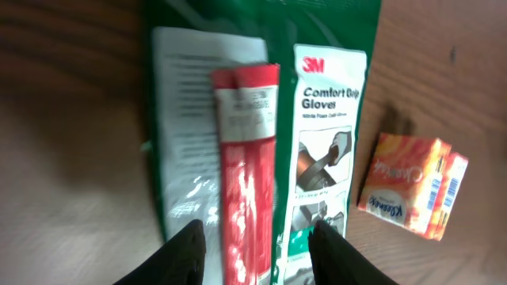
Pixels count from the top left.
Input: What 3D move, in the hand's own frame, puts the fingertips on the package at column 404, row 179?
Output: 11.7 cm to the right; 4.1 cm down; 9.6 cm forward
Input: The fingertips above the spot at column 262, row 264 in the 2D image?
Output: yes
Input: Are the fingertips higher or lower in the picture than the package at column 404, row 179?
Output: lower
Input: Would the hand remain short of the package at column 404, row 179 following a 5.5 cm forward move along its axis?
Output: yes
